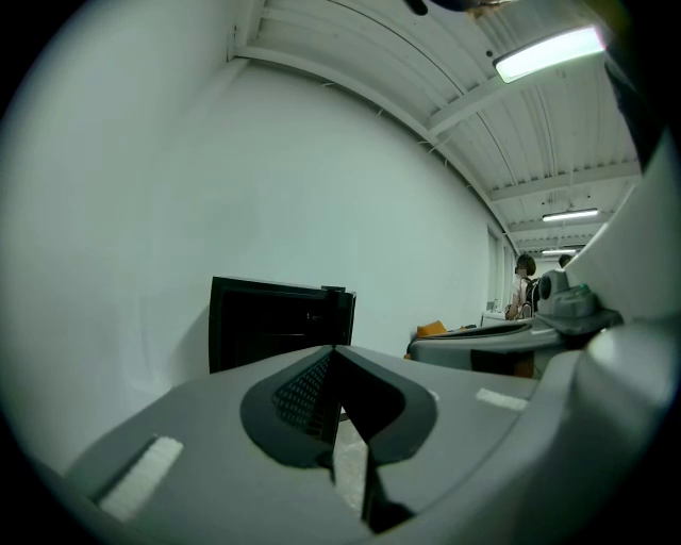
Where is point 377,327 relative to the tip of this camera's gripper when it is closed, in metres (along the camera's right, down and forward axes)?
(0.255, 0.345, 0.954)

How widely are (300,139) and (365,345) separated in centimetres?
142.1

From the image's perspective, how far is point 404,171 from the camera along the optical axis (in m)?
1.266

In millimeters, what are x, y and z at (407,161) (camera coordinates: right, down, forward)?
(646, -1044, 1295)

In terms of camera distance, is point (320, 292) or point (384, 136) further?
point (384, 136)

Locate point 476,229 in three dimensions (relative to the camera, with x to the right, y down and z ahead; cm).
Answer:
(212.4, -63.6, 201.1)

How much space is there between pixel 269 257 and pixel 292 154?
0.635 m

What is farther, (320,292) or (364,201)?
(364,201)

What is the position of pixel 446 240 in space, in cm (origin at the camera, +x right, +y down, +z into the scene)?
(114.9, -32.5, 152.5)

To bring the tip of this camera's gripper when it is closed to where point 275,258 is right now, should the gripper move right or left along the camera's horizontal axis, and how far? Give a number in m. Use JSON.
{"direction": "left", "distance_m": 0.337}

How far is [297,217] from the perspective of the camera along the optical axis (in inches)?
33.13

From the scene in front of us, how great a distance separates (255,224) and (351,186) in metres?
0.656

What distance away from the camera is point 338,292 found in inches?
19.26

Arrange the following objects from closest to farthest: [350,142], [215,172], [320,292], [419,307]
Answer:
[320,292] → [215,172] → [350,142] → [419,307]

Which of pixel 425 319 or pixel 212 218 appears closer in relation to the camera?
pixel 212 218

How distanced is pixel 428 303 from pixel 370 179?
1.167 m

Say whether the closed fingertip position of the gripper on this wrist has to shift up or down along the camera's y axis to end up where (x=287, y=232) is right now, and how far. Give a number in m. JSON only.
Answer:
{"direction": "up", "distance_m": 0.254}

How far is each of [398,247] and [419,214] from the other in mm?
455

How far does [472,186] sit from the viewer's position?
1.884m

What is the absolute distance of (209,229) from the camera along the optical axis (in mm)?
636

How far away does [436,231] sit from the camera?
4.715 feet

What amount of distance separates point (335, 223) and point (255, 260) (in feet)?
1.641

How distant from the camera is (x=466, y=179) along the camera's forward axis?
1769 mm

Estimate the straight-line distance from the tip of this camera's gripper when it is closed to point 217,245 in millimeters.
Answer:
824

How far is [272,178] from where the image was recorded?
77.9 cm

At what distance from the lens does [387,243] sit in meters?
1.128

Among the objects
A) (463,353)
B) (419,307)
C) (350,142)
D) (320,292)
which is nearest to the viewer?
(463,353)
